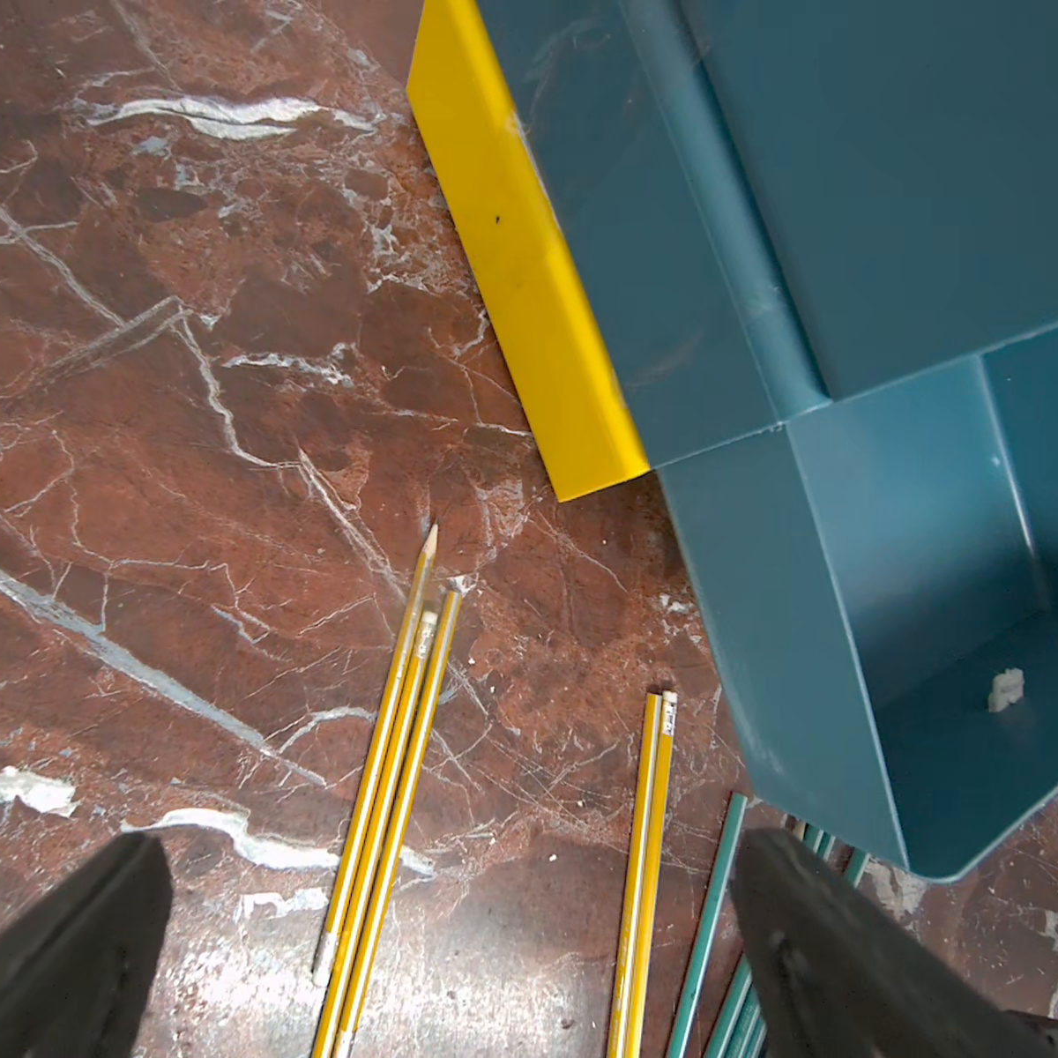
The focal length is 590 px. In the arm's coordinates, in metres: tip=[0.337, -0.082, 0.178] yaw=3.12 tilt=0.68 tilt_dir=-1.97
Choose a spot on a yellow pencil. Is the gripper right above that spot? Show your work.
Yellow pencil: at (368, 799)
Going straight down, the gripper lands at: (340, 714)
Offset right in the picture ≈ 0.012 m
Offset up in the picture ≈ -0.032 m
Picture right, in the arm's axes = (cos(yaw), sin(yaw)) = (cos(3.12), sin(3.12)) = (-1.000, 0.022)
Picture up, in the arm's axes = (-sin(yaw), cos(yaw)) = (-0.022, -1.000)
Move = offset right × picture right + offset up × picture up = 0.012 × (-1.000, 0.022) + (-0.032) × (-0.022, -1.000) = (-0.011, 0.032) m
Goal = tip + move = (0.337, -0.082) + (-0.011, 0.032) = (0.326, -0.050) m
Distance to move = √((-0.011)² + 0.032²) = 0.034 m
Lined up (within 0.02 m)? 0.034 ≥ 0.02, so no
